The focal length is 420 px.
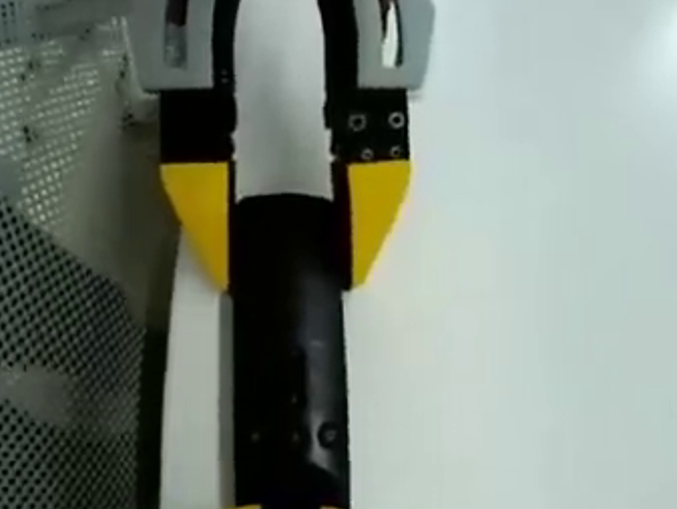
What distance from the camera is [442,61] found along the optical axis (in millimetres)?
219

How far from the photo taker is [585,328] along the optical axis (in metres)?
0.172

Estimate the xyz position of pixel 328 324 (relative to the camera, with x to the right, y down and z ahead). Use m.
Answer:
(-0.003, 0.024, 0.146)

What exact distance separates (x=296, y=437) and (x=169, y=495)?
0.158ft

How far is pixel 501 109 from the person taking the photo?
212 millimetres

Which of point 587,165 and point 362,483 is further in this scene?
point 587,165

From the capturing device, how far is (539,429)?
151 millimetres

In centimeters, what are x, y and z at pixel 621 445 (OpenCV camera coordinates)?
(14.0, 8.4, 15.5)

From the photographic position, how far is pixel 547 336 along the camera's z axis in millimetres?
167

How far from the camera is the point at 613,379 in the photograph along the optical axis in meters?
0.166

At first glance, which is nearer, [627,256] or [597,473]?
[597,473]

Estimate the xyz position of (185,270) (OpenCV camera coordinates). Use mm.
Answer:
(-55, 5, 147)

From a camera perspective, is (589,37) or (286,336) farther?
(589,37)

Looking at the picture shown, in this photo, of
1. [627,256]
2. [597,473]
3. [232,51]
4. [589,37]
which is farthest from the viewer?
[589,37]

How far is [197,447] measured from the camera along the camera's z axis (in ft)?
0.408

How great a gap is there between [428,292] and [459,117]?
0.317ft

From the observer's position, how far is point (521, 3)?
0.272 metres

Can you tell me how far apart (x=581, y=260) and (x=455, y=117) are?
9.4 cm

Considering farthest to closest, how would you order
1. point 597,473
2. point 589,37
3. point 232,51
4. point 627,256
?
point 589,37
point 627,256
point 597,473
point 232,51

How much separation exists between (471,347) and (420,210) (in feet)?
0.196

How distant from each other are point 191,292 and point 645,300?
22.5 cm

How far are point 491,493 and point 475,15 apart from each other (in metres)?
0.279

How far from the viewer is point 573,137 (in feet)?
0.714
